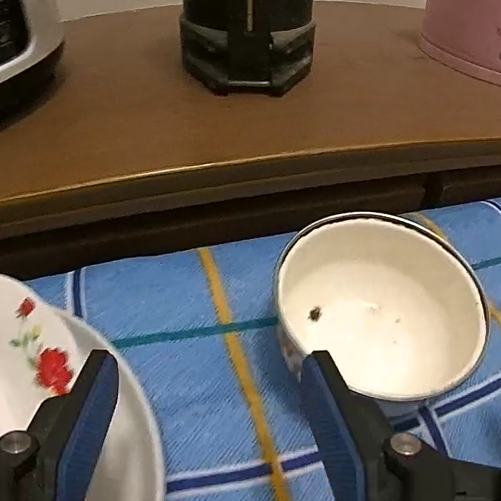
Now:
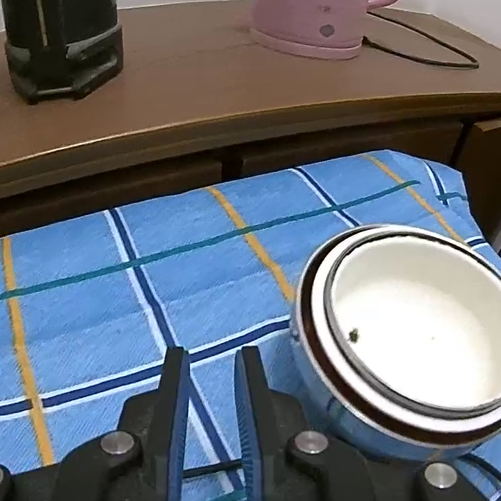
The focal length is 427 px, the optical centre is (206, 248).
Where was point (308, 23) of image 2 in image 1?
[488, 46]
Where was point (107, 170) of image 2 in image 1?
[322, 185]
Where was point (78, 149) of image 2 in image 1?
[301, 158]
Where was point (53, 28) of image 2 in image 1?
[261, 12]
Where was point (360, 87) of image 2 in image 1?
out of view
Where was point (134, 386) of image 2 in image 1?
hidden
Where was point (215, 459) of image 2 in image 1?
out of view
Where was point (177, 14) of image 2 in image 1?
[334, 13]
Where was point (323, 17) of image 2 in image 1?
out of view
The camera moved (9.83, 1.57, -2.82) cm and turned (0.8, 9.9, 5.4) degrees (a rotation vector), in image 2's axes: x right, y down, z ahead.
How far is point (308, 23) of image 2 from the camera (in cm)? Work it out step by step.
Match in image 1: (488, 46)
Lens distortion: too large to triangulate
Depth by eye ≈ 40.9 cm
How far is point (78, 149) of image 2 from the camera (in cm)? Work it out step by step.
Match in image 1: (301, 158)
Lens distortion: too large to triangulate
Depth by eye ≈ 28.7 cm
